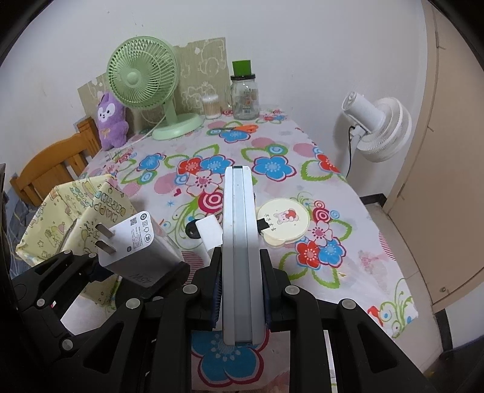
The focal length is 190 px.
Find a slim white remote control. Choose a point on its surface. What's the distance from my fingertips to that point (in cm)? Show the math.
Where the fingertips would meet: pixel (241, 258), depth ≈ 12.9 cm
Slim white remote control: pixel (239, 242), depth ≈ 10.1 cm
Forward = object depth − fingertip depth = 10.1 − 12.9 = -2.8 cm
Right of the fingertips ≈ -0.1 cm
Down from the fingertips ≈ -1.7 cm
Straight-line distance = √(forward² + right² + down²) = √((-2.8)² + (-0.1)² + (-1.7)²) = 3.3 cm
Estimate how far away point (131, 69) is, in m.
0.297
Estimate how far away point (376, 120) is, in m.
0.478
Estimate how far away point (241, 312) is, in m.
0.078
